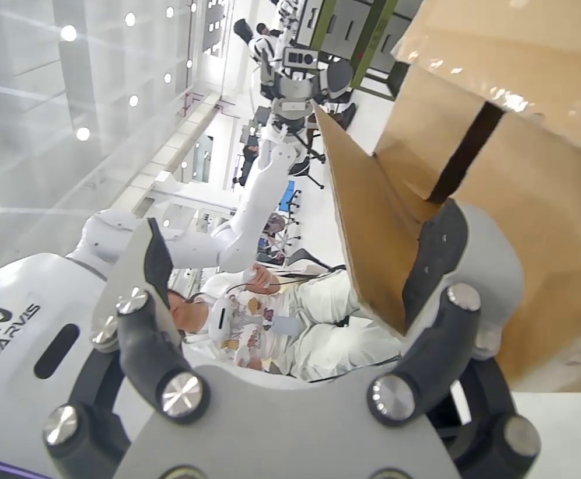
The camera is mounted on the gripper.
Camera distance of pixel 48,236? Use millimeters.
Estimated at 4440 mm.

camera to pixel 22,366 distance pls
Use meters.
About 0.318 m from the camera.

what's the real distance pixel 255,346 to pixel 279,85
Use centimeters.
Just about 97.1 cm.

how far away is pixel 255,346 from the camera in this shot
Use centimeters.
112.4 cm, roughly.

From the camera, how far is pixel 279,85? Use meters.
Depth: 0.424 m.

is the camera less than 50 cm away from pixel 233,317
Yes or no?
No

